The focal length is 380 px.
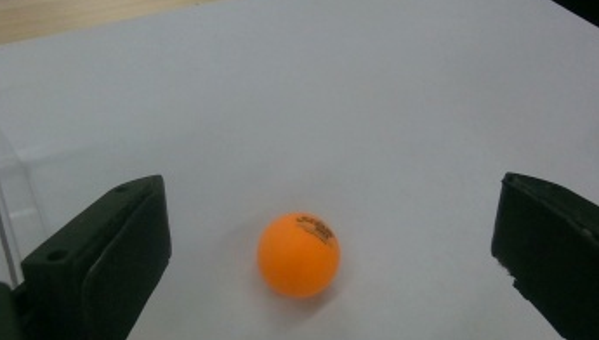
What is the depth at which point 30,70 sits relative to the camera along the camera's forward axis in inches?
9.90

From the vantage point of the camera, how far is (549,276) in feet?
0.236

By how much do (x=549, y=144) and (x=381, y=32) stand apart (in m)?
0.172

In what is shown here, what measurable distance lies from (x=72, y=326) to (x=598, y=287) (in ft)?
0.284

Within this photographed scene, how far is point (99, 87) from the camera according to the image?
0.830 ft

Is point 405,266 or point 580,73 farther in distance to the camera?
point 580,73

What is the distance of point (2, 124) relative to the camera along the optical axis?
8.73 inches

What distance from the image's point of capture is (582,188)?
0.273 metres

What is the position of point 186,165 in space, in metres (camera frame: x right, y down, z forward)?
(-0.069, -0.003, 0.228)

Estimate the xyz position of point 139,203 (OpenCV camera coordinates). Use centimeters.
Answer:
(-3.5, 0.7, 8.1)

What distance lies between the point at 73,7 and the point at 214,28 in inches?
5.50

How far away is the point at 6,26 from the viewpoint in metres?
0.308

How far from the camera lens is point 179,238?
200 mm

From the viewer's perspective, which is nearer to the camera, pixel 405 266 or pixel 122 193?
pixel 122 193

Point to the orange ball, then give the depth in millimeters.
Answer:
(299, 254), 167 millimeters

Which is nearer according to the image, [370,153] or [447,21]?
[370,153]

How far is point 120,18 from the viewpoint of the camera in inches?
13.41
